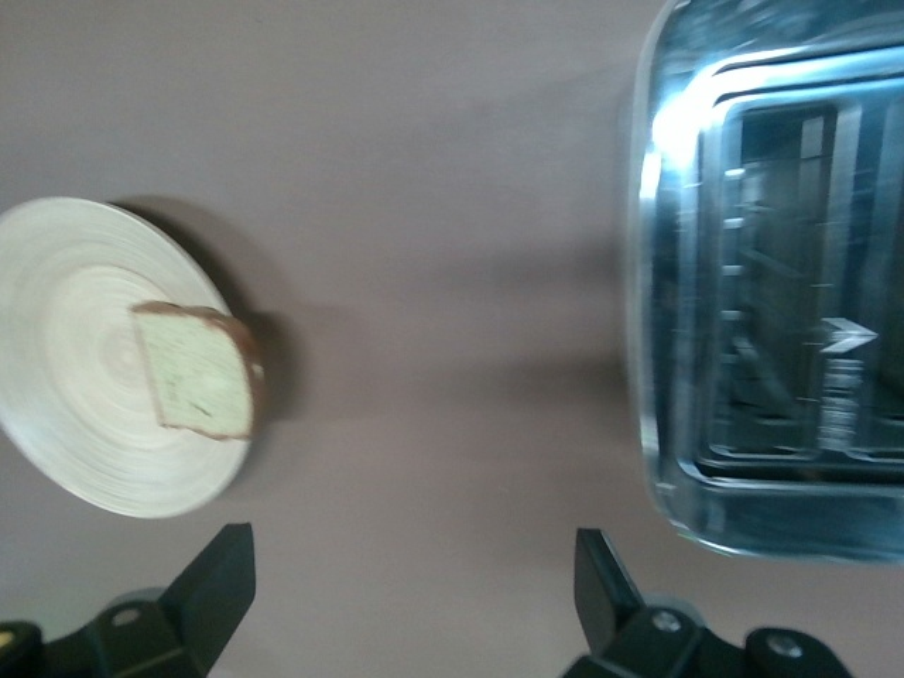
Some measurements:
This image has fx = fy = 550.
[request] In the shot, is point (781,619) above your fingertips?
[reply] no
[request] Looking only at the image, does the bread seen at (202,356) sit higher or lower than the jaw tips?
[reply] higher
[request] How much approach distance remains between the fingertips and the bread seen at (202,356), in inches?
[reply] 11.1 inches
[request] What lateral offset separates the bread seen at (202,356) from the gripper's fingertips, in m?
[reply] left 0.191 meters
